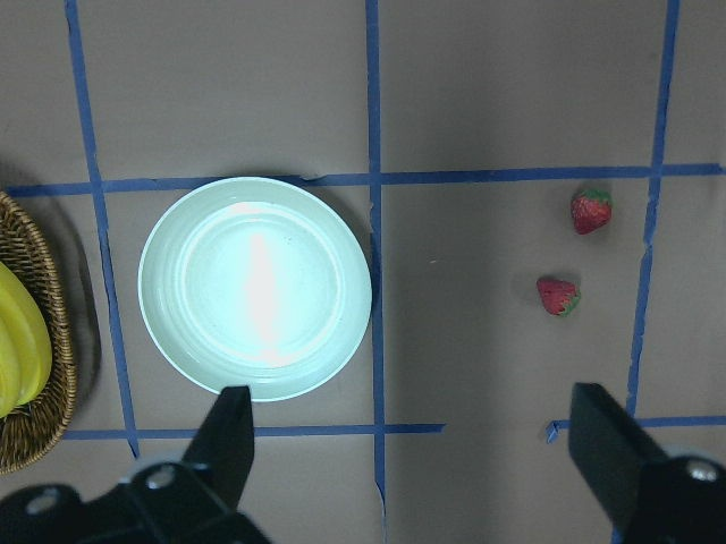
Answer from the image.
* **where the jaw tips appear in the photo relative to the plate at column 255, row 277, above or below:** below
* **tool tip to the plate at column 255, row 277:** 33 centimetres
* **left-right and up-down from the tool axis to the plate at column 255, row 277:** 12 centimetres left and 3 centimetres down
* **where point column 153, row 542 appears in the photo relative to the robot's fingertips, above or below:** below
